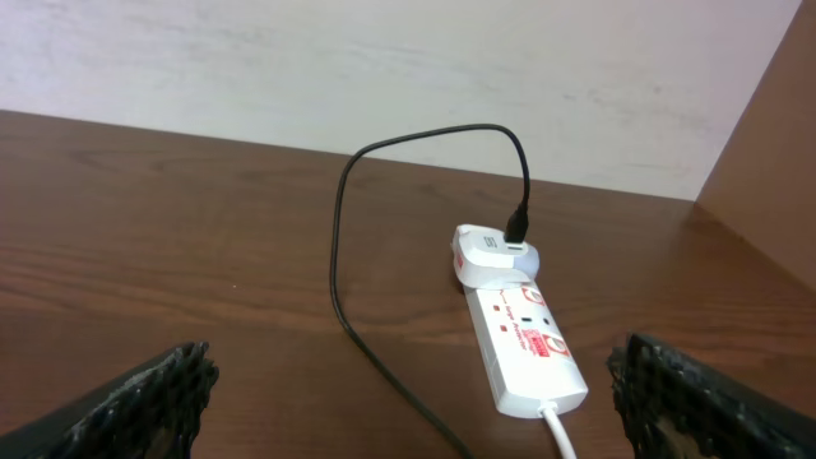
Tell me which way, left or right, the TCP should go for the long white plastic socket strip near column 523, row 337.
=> right
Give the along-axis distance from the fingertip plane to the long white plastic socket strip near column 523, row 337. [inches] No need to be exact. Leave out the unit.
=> 7
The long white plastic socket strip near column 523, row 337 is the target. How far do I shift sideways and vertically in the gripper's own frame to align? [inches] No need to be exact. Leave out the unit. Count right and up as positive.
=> [3, -5]
